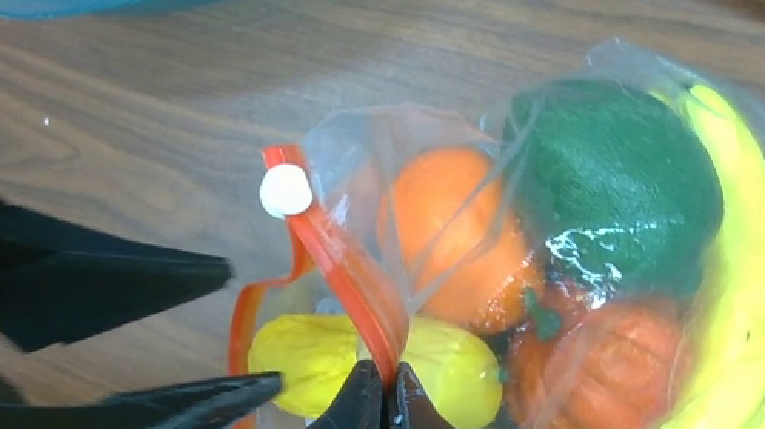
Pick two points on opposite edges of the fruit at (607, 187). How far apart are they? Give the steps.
True size ≈ 8.0 cm
Endpoints: (514, 184), (720, 191)
Size in the image = √((720 - 514)² + (191 - 184)²) = 206 px
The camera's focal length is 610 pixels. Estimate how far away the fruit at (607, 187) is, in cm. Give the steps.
Depth = focal length × true size / size in the image = 610 × 8.0 / 206 = 23.7 cm
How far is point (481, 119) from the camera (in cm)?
32.1
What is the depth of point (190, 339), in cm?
37.8
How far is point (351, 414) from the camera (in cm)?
10.5
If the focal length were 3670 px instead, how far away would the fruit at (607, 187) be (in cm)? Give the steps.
Depth = focal length × true size / size in the image = 3670 × 8.0 / 206 = 142.5 cm
